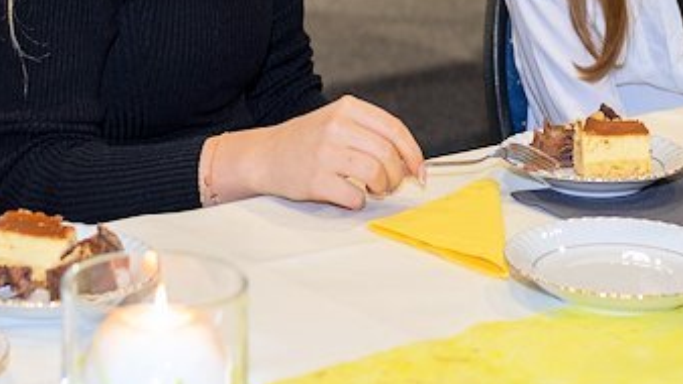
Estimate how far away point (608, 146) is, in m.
1.775
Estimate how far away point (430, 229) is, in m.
1.686
